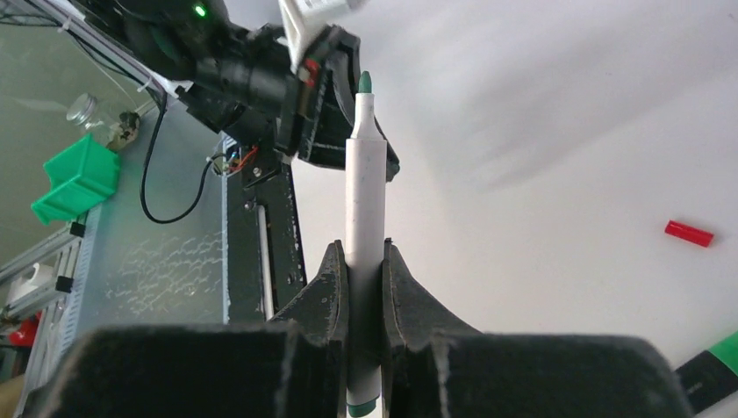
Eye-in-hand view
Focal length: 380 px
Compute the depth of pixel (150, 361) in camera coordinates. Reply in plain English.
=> It's 33 millimetres away.
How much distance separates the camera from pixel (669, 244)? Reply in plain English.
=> It's roughly 313 millimetres from the lens.
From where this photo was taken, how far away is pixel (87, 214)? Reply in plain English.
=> Roughly 802 millimetres from the viewpoint.
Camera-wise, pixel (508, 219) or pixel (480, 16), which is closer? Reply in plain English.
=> Pixel (508, 219), by the look of it.
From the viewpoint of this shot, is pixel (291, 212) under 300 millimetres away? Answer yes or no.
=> No
